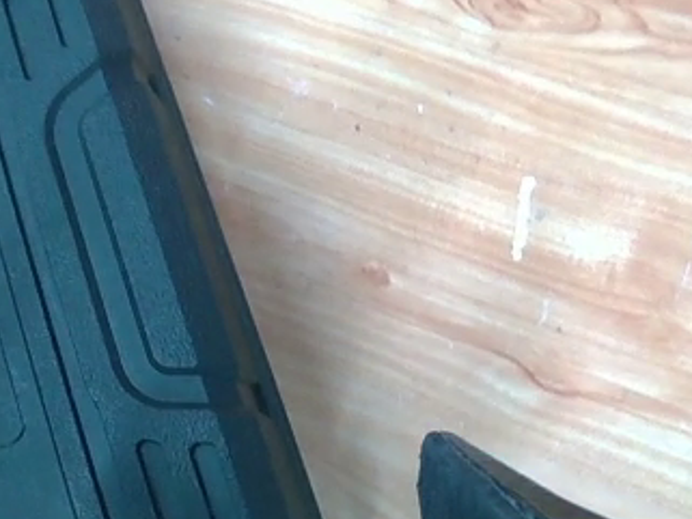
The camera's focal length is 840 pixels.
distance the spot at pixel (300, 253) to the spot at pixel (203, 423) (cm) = 9.2
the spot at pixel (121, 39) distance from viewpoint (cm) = 22.1
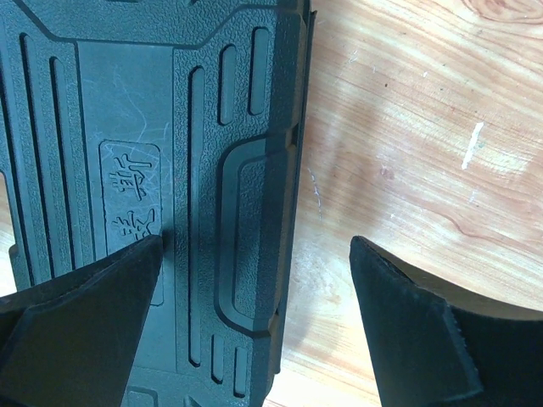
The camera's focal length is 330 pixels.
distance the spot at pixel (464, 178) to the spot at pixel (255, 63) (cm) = 14.0
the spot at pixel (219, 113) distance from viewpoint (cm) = 12.9
